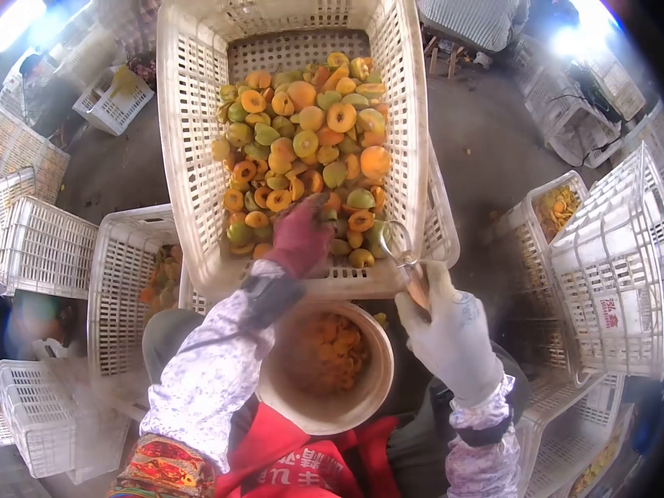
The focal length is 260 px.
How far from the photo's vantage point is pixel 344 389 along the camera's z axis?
584mm

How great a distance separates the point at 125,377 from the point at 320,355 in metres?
0.59

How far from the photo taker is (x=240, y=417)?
315mm

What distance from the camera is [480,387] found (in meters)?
0.17

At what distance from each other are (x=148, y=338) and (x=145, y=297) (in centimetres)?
50.3

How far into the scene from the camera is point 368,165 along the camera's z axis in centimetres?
41.6

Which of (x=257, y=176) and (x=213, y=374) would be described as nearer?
(x=213, y=374)

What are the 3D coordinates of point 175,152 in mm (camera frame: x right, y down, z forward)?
(-217, -142, 295)

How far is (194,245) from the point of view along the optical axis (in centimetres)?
36.6

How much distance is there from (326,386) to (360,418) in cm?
20.5

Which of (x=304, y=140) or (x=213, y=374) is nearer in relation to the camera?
(x=213, y=374)

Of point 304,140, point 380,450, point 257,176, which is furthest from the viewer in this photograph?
point 257,176

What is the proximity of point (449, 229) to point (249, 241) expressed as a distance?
15.34 inches

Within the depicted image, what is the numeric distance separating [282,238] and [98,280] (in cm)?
55.6

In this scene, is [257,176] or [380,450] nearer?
[380,450]

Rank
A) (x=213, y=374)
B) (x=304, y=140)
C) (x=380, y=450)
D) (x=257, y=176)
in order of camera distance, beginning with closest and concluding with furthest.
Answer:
(x=213, y=374) → (x=380, y=450) → (x=304, y=140) → (x=257, y=176)

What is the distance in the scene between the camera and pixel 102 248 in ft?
1.58

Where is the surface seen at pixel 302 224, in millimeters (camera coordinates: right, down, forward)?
(-44, -36, 379)

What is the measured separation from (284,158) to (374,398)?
0.47m

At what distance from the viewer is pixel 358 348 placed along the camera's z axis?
0.59 meters

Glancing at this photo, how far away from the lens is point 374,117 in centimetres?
36.4

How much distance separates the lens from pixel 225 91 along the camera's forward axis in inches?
16.24

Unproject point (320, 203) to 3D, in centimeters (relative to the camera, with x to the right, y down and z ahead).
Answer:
(-1.7, -7.3, 40.6)
